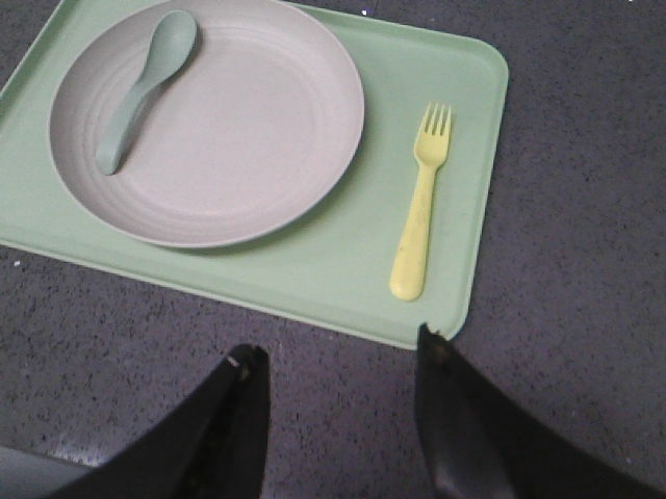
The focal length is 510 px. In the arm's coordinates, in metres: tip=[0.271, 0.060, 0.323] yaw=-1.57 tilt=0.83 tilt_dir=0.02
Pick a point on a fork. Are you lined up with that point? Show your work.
Fork: at (431, 142)
Going straight down, the gripper lands at: (350, 453)
Gap right in the image ≈ 0.068 m
Gap up in the image ≈ 0.215 m
Image right, in the arm's axes = (cos(yaw), sin(yaw)) = (cos(-1.57), sin(-1.57)) = (0.001, -1.000)
Image up, in the arm's axes = (-sin(yaw), cos(yaw)) = (1.000, 0.001)
Move = gap right × image right + gap up × image up = 0.068 × (0.001, -1.000) + 0.215 × (1.000, 0.001) = (0.215, -0.068) m
Target = tip + move = (0.271, 0.060) + (0.215, -0.068) = (0.486, -0.008) m
Distance to move = √(0.215² + (-0.068)²) = 0.225 m
Lined up (within 0.02 m)? 0.225 ≥ 0.02, so no
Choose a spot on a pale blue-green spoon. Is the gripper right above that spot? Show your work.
Pale blue-green spoon: at (174, 35)
Going straight down, the gripper lands at: (350, 453)
Gap right in the image ≈ -0.132 m
Gap up in the image ≈ 0.311 m
Image right, in the arm's axes = (cos(yaw), sin(yaw)) = (cos(-1.57), sin(-1.57)) = (0.001, -1.000)
Image up, in the arm's axes = (-sin(yaw), cos(yaw)) = (1.000, 0.001)
Move = gap right × image right + gap up × image up = -0.132 × (0.001, -1.000) + 0.311 × (1.000, 0.001) = (0.311, 0.132) m
Target = tip + move = (0.271, 0.060) + (0.311, 0.132) = (0.582, 0.192) m
Distance to move = √(0.311² + 0.132²) = 0.338 m
Lined up (within 0.02 m)? 0.338 ≥ 0.02, so no
